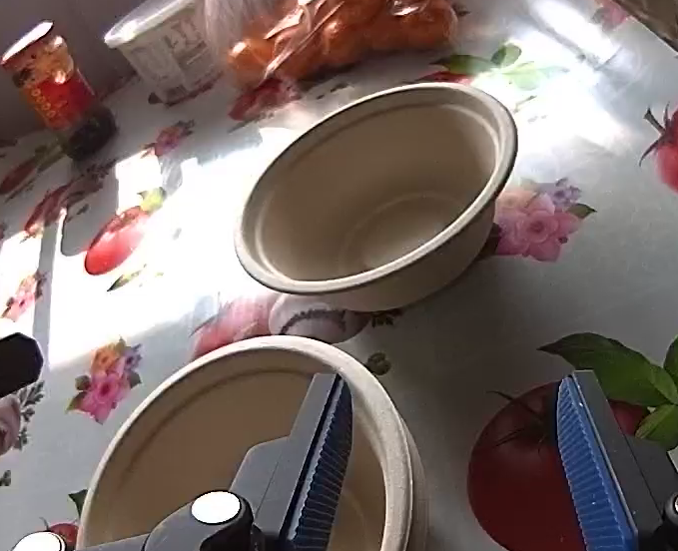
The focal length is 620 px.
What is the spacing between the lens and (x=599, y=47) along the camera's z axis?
1.058ft

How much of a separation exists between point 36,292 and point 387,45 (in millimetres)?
335

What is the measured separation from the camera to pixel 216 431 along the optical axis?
233mm

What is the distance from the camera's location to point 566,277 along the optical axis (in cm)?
24.3

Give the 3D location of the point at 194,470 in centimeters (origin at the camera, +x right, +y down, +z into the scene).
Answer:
(-5.9, 7.7, 23.2)

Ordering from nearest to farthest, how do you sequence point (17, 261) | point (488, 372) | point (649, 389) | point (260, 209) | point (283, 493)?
point (283, 493) → point (649, 389) → point (488, 372) → point (260, 209) → point (17, 261)

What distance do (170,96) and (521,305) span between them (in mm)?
454

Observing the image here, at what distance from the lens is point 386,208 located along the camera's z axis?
0.314 m

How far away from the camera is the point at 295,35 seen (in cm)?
44.5

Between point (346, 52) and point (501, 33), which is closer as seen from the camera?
point (501, 33)

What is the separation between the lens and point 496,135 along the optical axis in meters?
0.249

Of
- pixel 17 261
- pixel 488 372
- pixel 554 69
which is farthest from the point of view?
pixel 17 261

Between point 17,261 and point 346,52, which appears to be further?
point 17,261

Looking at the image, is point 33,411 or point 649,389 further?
point 33,411

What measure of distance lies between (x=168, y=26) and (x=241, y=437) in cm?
42.0

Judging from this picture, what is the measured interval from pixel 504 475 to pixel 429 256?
82 millimetres

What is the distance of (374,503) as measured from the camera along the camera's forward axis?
20.1 cm

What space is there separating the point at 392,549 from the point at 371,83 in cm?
34.7

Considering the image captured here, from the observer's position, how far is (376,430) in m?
0.177

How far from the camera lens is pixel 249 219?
284 millimetres

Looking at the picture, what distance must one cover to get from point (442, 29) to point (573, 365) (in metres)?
0.282

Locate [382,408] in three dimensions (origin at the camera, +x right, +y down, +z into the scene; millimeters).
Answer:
(12, 39, 177)

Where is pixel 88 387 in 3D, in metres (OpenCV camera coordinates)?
(-0.152, 0.068, 0.344)
